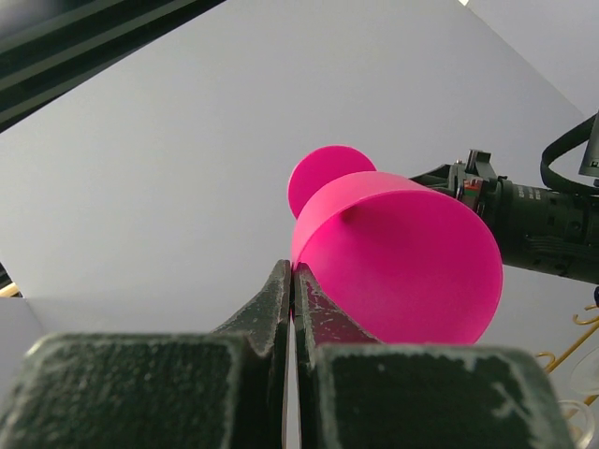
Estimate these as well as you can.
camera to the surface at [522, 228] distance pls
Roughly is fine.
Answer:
22 centimetres
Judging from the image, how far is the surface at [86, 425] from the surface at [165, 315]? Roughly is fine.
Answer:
72 centimetres
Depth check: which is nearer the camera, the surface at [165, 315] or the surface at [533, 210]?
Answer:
the surface at [533, 210]
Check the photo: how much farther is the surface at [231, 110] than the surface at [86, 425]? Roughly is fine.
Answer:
74 centimetres
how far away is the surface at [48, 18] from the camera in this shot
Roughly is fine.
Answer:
128 centimetres
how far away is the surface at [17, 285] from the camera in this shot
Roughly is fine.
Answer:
69 centimetres
